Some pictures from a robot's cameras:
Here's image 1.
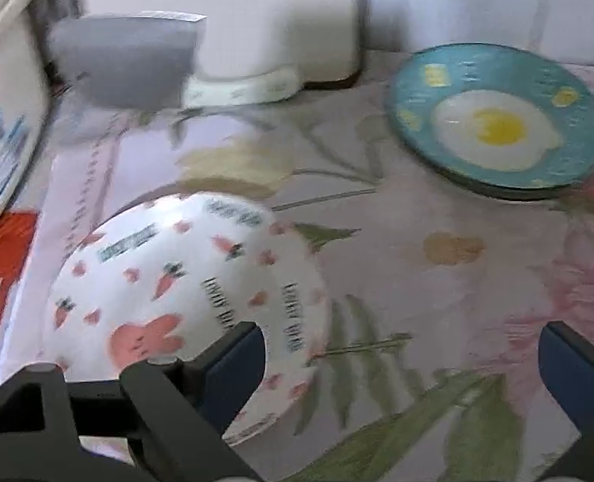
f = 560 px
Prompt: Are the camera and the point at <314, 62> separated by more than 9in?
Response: Yep.

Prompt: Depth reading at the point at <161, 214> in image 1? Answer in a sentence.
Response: The z-distance from the camera to the point at <161, 214> in image 1 is 16.5in.

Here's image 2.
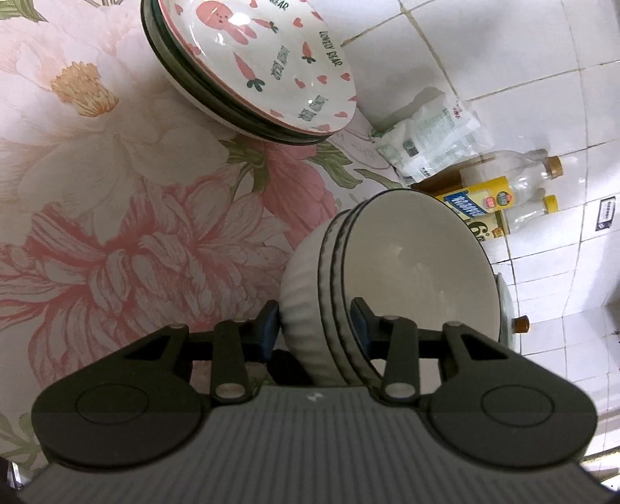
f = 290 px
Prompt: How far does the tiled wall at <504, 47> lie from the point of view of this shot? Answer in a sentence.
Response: The z-distance from the camera to the tiled wall at <504, 47> is 9.4in.

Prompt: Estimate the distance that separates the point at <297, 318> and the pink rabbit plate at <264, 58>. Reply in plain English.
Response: Straight-line distance, the point at <297, 318> to the pink rabbit plate at <264, 58>: 7.7in.

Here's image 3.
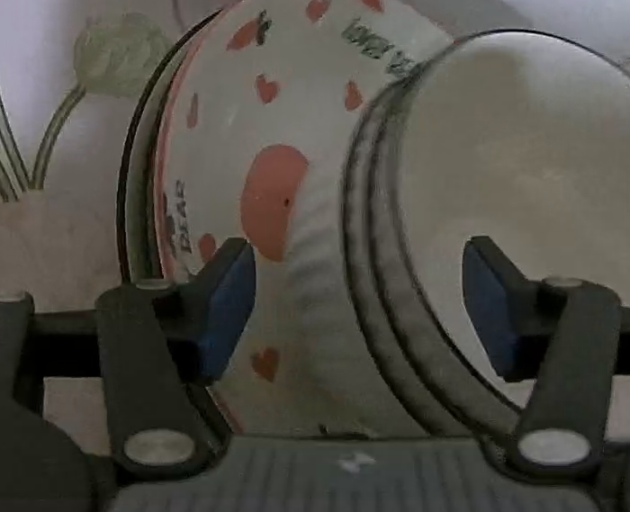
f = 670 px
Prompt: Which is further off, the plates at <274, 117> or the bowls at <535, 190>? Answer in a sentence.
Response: Between the plates at <274, 117> and the bowls at <535, 190>, the more distant from the lens is the plates.

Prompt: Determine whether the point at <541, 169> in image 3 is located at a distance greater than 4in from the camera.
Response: Yep.

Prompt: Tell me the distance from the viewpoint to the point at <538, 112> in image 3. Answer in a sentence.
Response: The distance from the camera to the point at <538, 112> in image 3 is 7.2in.

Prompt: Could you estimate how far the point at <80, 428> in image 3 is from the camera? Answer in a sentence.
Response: The picture puts the point at <80, 428> in image 3 at a depth of 7.4in.

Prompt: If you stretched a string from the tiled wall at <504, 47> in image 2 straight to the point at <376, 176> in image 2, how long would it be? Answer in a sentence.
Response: In the real scene, the tiled wall at <504, 47> in image 2 and the point at <376, 176> in image 2 are separated by 9.9in, point to point.

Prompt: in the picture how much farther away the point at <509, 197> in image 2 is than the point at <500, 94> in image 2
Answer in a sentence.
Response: The difference in camera distance, the point at <509, 197> in image 2 minus the point at <500, 94> in image 2, is 3.0in.

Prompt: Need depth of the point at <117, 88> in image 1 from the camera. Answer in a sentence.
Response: The distance between the lens and the point at <117, 88> in image 1 is 20.6in.

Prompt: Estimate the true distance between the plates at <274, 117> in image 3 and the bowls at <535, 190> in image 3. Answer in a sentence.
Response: The bowls at <535, 190> in image 3 lies at a distance from the plates at <274, 117> in image 3 of about 3.7in.

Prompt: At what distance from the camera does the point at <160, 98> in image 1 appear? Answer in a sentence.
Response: The range from the camera to the point at <160, 98> in image 1 is 20.7in.

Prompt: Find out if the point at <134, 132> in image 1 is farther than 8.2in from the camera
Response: Yep.

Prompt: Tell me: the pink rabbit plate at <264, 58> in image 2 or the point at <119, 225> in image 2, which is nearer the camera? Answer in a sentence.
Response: Between the pink rabbit plate at <264, 58> in image 2 and the point at <119, 225> in image 2, the one more in the foreground is the point at <119, 225> in image 2.

